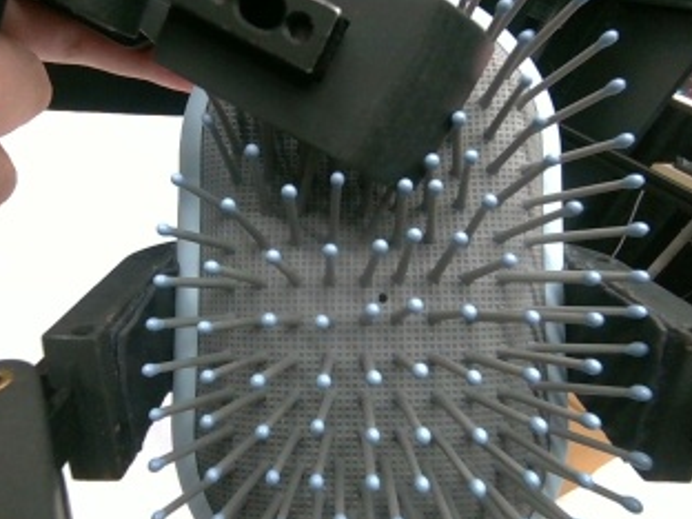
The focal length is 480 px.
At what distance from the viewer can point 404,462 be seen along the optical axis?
0.077 meters

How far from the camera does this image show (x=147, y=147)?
0.405 m

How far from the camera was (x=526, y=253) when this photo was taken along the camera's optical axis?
0.084 meters

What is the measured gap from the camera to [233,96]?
0.215 ft

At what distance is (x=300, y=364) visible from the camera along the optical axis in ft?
0.260

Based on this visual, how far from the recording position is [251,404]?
77 mm

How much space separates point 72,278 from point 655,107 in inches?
61.17

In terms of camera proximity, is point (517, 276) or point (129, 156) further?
point (129, 156)

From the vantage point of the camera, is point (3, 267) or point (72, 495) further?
point (3, 267)

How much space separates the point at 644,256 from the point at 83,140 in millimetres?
1596

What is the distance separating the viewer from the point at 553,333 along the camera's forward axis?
0.082 meters

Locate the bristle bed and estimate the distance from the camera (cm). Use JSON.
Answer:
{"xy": [378, 327], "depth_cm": 8.0}

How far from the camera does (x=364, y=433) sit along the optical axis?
7.7 cm

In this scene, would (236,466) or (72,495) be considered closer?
(236,466)

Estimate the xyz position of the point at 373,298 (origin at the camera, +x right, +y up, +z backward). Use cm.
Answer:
(0.4, -0.6, -8.0)

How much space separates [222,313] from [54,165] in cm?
32.1

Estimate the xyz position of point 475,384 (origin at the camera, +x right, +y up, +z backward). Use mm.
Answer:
(20, -20, -76)
